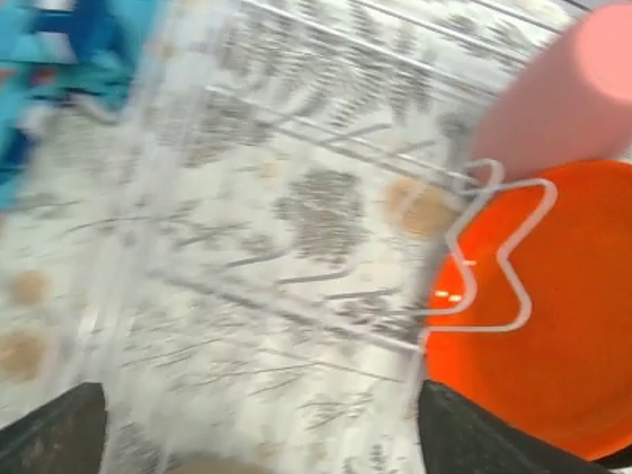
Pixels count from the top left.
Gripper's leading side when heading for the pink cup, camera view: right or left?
right
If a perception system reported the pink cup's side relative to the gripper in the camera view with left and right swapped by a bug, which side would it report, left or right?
left
